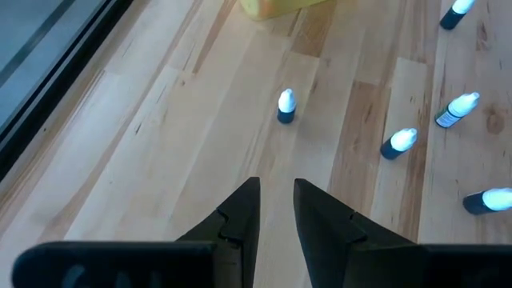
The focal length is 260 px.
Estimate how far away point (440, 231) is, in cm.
23.7
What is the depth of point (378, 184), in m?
0.256
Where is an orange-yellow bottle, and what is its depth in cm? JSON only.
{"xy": [266, 11], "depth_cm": 33.3}
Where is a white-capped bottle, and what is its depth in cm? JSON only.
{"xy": [459, 108], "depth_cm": 25.0}
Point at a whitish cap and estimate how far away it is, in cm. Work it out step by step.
Position in the image: (286, 99)
Opposite edges: (287, 89), (287, 112)
Apparent size = 112 - 89 = 23 px
True size ≈ 2.3 cm
Distance from the camera = focal length * true size / apparent size = 260 * 2.3 / 23 = 26.0 cm
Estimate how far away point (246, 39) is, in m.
0.334
